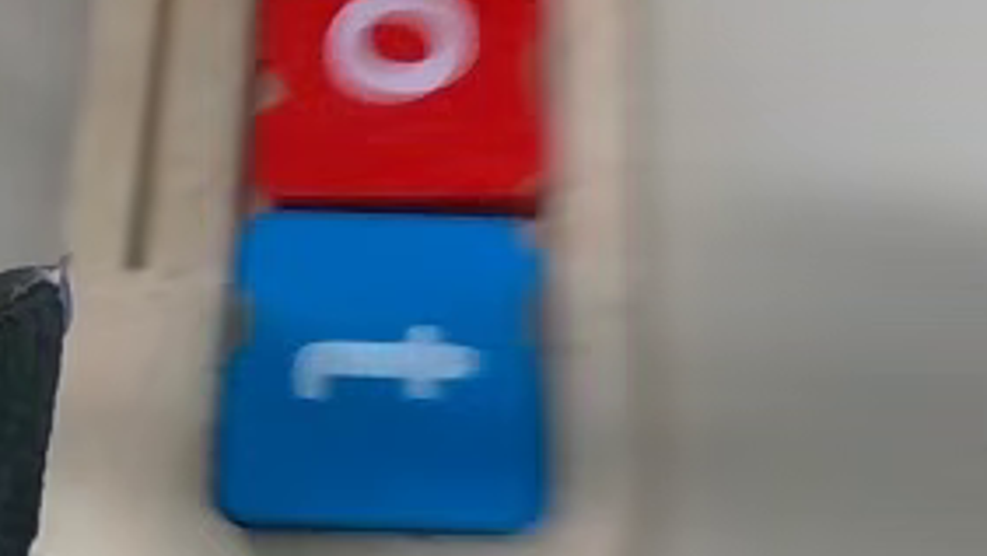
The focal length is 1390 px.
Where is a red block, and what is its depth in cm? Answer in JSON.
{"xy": [397, 99], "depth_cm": 16.7}
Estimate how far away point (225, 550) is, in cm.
14.7
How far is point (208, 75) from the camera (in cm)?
17.3
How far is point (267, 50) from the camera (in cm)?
17.0
